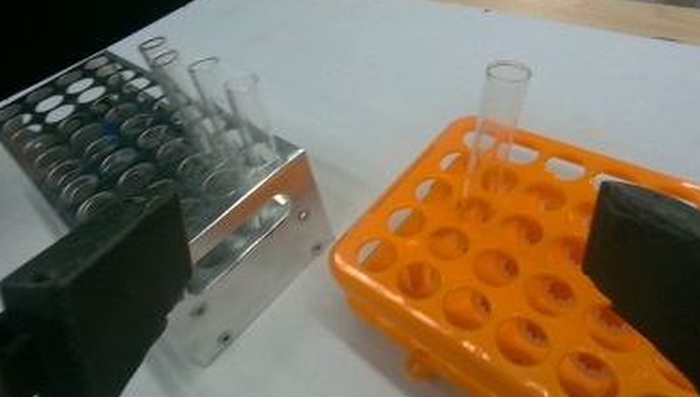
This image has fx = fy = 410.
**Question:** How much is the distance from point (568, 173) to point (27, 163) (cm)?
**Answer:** 30.6 cm

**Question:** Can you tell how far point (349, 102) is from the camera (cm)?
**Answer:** 34.5 cm

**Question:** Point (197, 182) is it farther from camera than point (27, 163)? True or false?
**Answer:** False

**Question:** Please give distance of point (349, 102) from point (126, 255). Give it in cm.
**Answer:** 29.4 cm

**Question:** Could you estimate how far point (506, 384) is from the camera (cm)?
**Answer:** 13.7 cm

